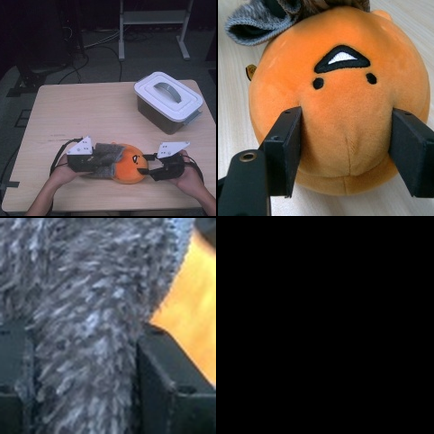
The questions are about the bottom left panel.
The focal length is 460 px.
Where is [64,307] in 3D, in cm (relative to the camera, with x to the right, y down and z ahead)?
(-1.1, -0.4, 10.6)

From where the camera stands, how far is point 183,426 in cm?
7.9

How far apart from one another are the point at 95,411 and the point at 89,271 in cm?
4.5

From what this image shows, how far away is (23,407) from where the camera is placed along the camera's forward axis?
0.250 feet

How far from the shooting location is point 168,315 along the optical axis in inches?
6.16

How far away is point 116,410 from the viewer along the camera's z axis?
8.9 cm

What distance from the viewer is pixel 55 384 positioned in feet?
0.294

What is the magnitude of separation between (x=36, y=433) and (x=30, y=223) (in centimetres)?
7.4

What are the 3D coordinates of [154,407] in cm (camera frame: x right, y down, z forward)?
(0.8, 1.5, 8.5)

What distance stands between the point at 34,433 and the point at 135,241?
0.217 feet

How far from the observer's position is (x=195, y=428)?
8.0cm

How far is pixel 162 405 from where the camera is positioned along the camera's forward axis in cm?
8.2

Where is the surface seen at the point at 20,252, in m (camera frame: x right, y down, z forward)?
(-0.025, -0.021, 0.128)

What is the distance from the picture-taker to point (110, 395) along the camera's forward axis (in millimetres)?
89

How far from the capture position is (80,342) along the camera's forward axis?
0.094m
